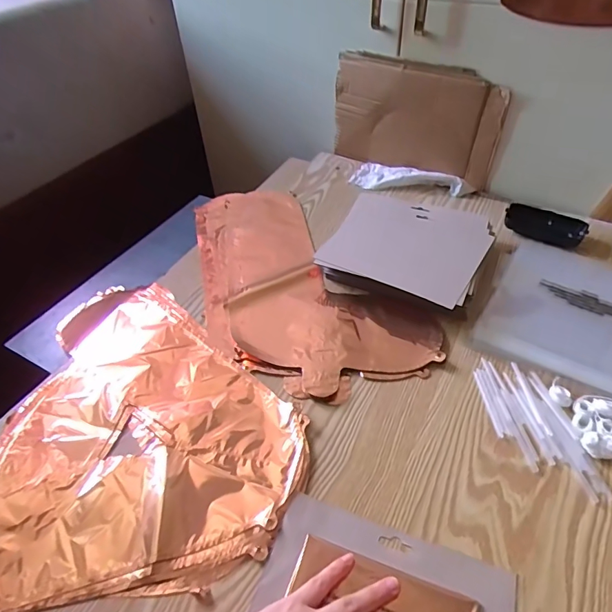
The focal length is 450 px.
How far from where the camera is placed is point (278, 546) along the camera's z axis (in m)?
0.383

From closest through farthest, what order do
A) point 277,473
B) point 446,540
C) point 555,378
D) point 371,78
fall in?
point 446,540 < point 277,473 < point 555,378 < point 371,78

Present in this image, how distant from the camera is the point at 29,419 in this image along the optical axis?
18.72 inches

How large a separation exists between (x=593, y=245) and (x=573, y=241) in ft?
0.108

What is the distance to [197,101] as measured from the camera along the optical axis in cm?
105.0

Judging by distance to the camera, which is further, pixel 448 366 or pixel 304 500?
pixel 448 366

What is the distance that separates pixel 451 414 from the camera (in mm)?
470

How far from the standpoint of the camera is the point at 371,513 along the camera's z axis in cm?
40.3

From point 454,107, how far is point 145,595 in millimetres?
743

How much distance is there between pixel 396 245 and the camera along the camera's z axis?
24.23 inches

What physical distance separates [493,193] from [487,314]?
0.295 meters

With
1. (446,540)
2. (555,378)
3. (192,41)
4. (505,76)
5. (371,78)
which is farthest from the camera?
(192,41)

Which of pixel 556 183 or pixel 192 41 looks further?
pixel 192 41

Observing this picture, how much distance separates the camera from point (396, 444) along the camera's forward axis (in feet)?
1.469

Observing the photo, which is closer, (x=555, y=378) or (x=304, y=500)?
(x=304, y=500)

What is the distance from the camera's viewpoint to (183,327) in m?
0.568

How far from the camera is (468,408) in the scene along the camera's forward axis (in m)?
0.475

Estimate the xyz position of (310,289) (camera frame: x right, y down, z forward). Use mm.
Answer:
(6, -23, 611)

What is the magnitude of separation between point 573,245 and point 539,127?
0.182m

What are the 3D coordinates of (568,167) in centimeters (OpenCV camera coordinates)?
(39.4, -20.8, 66.9)

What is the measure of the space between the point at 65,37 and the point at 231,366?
0.906 m

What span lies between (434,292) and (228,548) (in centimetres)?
35.7

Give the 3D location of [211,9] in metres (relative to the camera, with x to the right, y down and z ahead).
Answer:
(-0.209, -0.658, 0.992)
